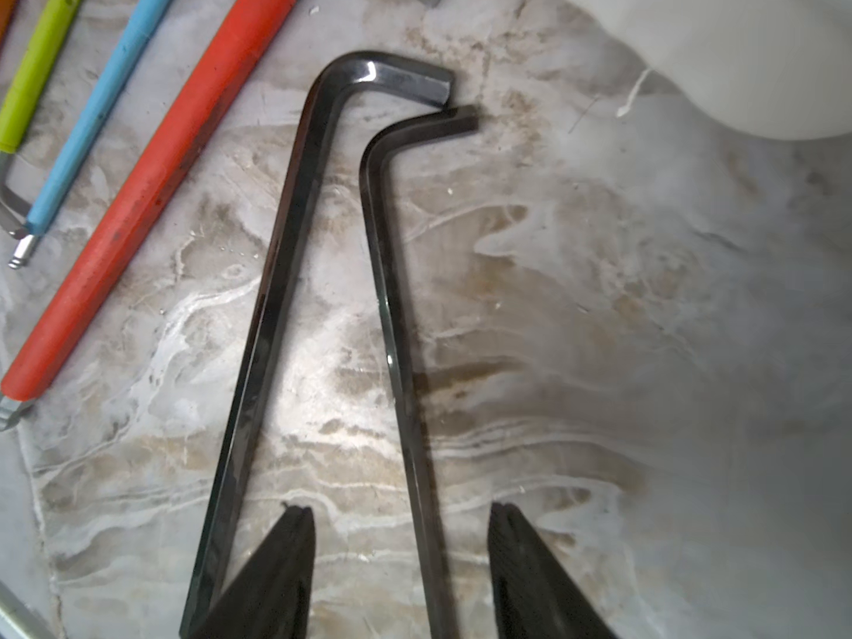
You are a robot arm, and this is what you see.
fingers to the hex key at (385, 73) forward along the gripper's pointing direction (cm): 8.4
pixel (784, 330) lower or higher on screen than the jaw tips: higher
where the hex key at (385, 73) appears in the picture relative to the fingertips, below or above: above
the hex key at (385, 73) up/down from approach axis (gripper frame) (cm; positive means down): -9.2
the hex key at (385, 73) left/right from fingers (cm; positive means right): -0.7
